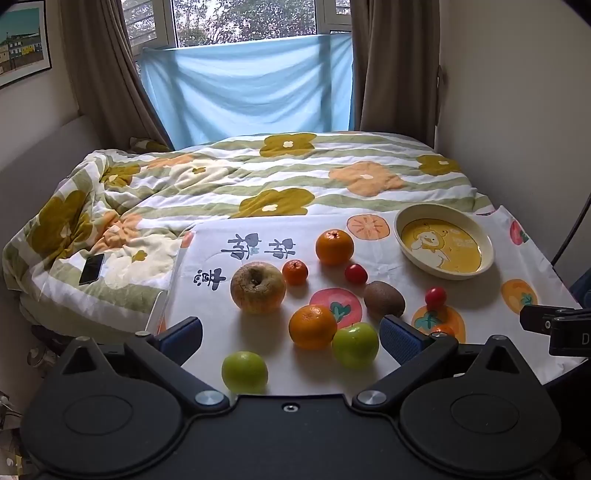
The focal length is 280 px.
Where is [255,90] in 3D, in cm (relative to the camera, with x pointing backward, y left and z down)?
(-145.2, 21.7, -101.1)

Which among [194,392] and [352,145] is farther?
[352,145]

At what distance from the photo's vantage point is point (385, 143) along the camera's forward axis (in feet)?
4.073

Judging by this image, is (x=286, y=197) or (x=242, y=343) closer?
(x=242, y=343)

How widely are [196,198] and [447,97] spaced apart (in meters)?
1.428

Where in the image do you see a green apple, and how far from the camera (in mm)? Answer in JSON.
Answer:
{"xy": [355, 344], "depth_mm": 289}

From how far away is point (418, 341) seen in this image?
0.104 meters

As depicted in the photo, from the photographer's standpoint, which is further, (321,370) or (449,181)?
(449,181)

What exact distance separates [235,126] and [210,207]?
0.915 metres

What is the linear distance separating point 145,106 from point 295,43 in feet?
3.238

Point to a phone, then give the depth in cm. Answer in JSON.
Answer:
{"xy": [91, 268], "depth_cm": 73.4}

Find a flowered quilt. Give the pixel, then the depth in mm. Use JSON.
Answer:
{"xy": [259, 174], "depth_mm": 1106}

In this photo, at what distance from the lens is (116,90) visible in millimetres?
1214

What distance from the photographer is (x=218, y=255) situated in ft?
1.559

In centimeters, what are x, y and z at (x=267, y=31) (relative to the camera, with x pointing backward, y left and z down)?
(-122.1, 13.4, -133.0)

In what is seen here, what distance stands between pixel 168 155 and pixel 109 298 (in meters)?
0.932

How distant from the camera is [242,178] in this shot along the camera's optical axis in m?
1.095

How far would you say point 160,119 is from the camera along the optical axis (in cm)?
150.2

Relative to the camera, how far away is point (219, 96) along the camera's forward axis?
4.772ft

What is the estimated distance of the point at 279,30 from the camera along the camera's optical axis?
1.225 meters
